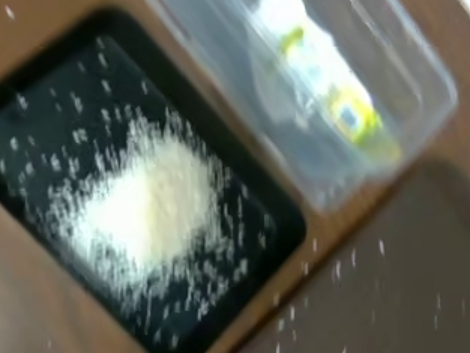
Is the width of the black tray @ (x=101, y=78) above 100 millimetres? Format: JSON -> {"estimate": true}
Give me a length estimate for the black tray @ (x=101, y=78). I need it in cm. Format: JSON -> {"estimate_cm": 28.5}
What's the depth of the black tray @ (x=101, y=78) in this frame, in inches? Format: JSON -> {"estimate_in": 16.9}
